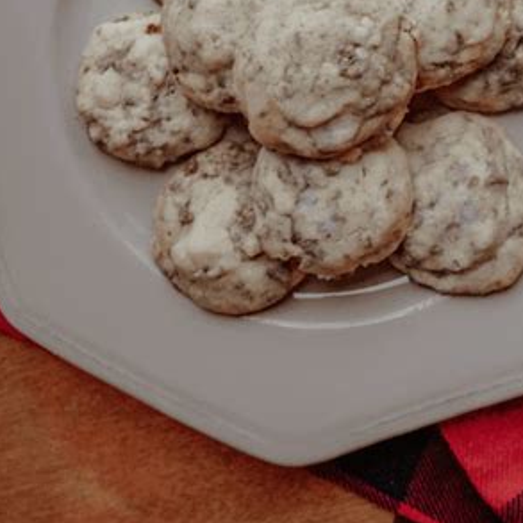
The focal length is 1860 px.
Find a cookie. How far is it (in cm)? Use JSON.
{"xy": [218, 232], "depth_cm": 59.6}
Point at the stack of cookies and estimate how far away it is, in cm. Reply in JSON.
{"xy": [323, 70], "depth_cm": 55.5}
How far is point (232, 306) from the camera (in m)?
0.61
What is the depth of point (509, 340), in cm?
60.7
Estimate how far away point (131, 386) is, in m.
0.61
